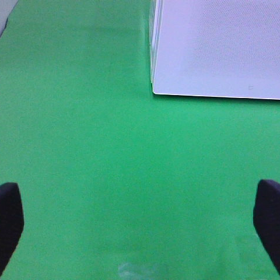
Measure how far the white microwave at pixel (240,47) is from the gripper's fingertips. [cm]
40.4
